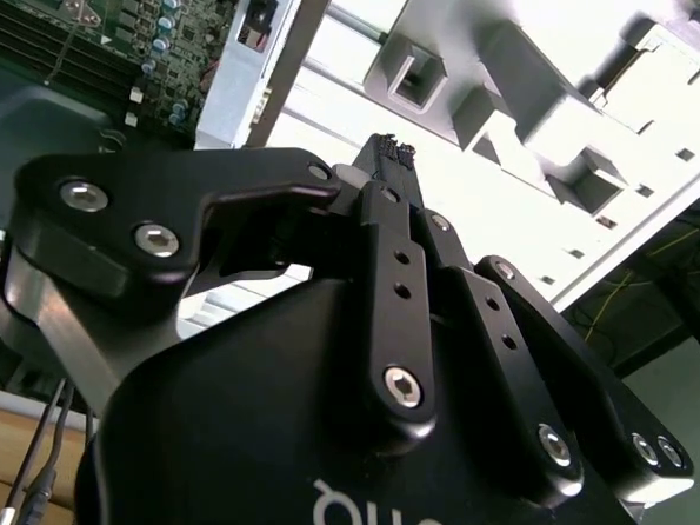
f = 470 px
farther from camera: the spot at [447, 137] or the spot at [304, 183]? spot at [447, 137]
The spot at [133, 46] is how far from the spot at [447, 137] in m? 0.235
Tell me how far into the scene the spot at [133, 46] sits, measured from the camera. (Unit: m) 0.310
Let me know the depth of the spot at [335, 283]. (Unit: m) 0.095
distance camera the spot at [637, 181]
(Unit: m) 0.391
Quick one: depth of the spot at [225, 246] in m? 0.102
